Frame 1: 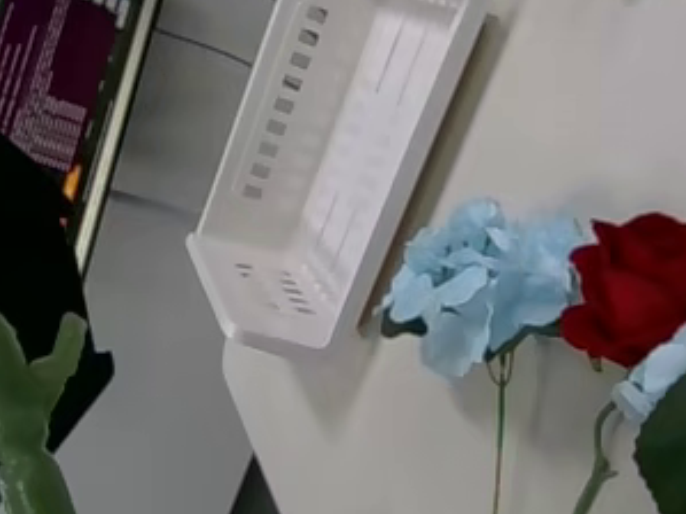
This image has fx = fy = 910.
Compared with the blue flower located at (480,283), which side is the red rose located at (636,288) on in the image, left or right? right
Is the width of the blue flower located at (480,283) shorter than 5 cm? no
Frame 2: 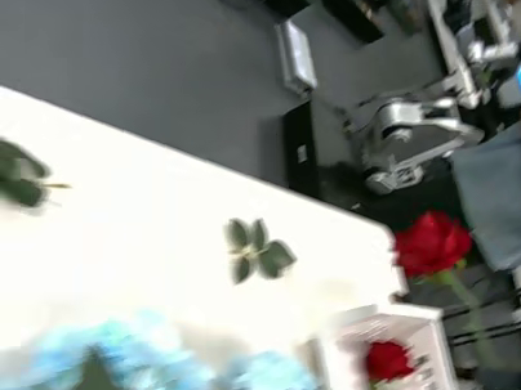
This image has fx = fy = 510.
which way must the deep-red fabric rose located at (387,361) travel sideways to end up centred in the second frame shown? left
